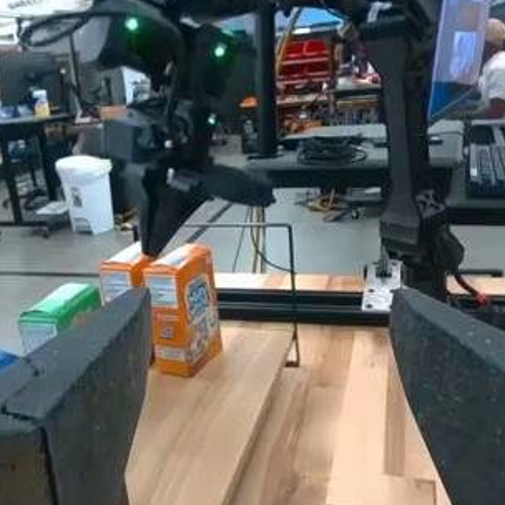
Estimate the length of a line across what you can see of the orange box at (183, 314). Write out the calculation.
Actual span ≈ 13.6 cm
Edge pixels: (176, 249), (191, 376)
Span in pixels = √((191 - 176)² + (376 - 249)²) = 128 px
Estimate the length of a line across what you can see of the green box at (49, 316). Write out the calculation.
Actual span ≈ 8.2 cm
Edge pixels: (20, 334), (96, 288)
Span in pixels = √((96 - 20)² + (334 - 288)²) = 89 px
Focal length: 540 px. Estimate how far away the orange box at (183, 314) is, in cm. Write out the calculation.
Depth = focal length · actual span / span in pixels = 540 · 13.6 / 128 = 57.4 cm
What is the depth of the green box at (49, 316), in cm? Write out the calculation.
Depth = focal length · actual span / span in pixels = 540 · 8.2 / 89 = 49.8 cm
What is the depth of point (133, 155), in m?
0.450
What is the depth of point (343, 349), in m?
0.678
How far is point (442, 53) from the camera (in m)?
1.052
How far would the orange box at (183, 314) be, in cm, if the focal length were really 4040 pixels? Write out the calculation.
Depth = focal length · actual span / span in pixels = 4040 · 13.6 / 128 = 429.2 cm
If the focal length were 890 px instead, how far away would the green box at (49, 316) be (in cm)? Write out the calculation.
Depth = focal length · actual span / span in pixels = 890 · 8.2 / 89 = 82.0 cm
